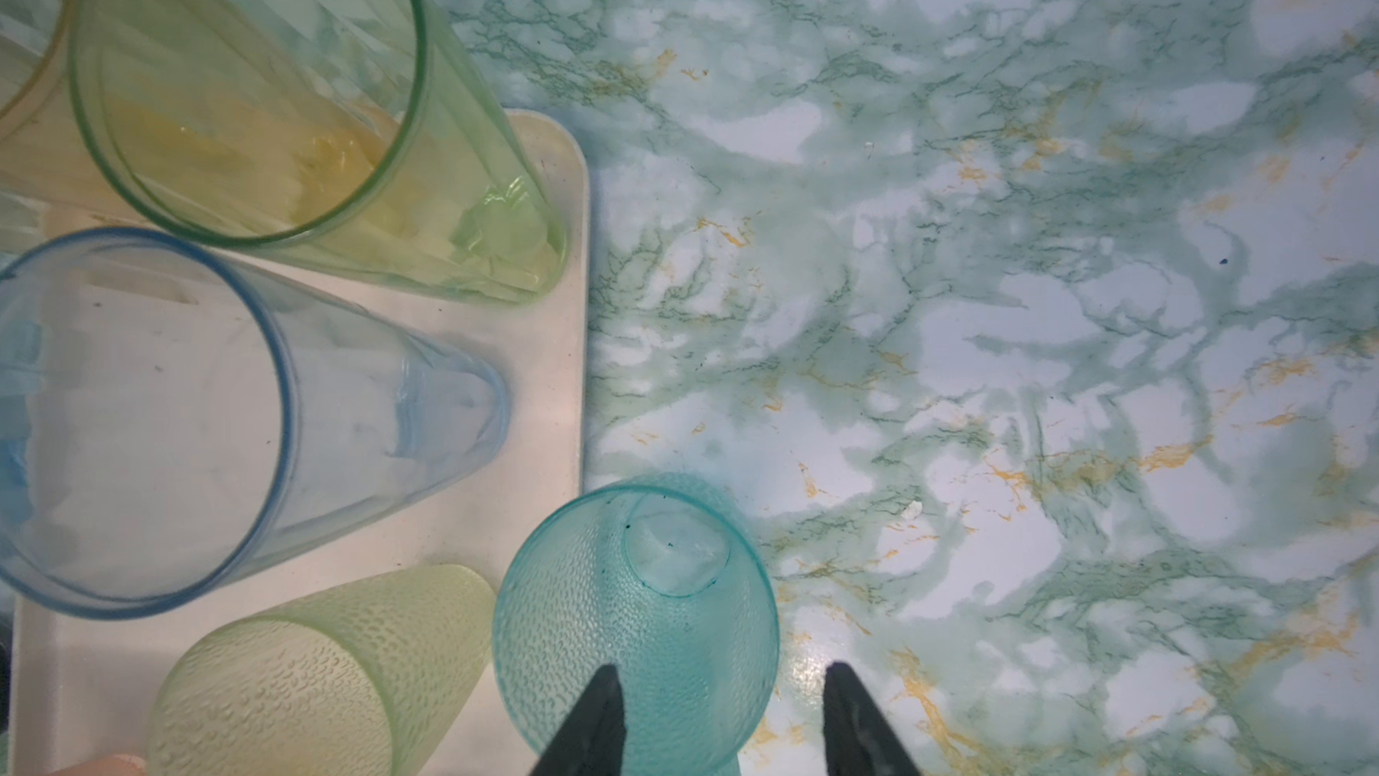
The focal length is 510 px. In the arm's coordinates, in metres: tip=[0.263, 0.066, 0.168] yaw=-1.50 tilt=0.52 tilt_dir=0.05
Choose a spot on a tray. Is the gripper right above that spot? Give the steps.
Tray: pixel (535, 349)
Where the gripper would land: (706, 532)
Gap right in the picture ≈ -0.087 m
Gap up in the picture ≈ 0.084 m
Picture right, in the arm's axes = (cos(yaw), sin(yaw)) = (cos(-1.50), sin(-1.50)) = (0.071, -0.997)
Picture up, in the arm's axes = (-sin(yaw), cos(yaw)) = (0.997, 0.071)
Move = gap right · picture right + gap up · picture up = -0.087 · (0.071, -0.997) + 0.084 · (0.997, 0.071) = (0.078, 0.093) m
Target = tip + move = (0.263, 0.066) + (0.078, 0.093) = (0.341, 0.159) m
Length of the move = √(0.078² + 0.093²) = 0.121 m
Lined up (within 0.02 m)? 0.121 ≥ 0.02, so no
